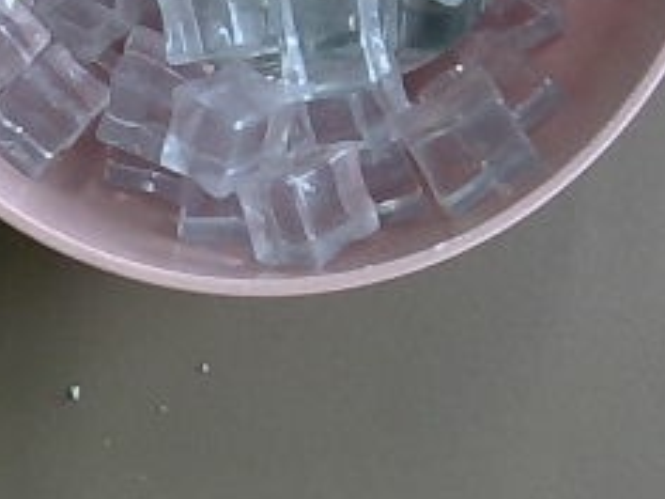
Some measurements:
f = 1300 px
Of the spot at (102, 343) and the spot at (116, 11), the spot at (116, 11) is higher.
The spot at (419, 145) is 7.4 centimetres above the table.
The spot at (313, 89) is 8.5 centimetres above the table.
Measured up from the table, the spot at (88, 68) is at 5.2 centimetres.
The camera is 37.0 centimetres above the table.
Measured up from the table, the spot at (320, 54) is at 8.6 centimetres.
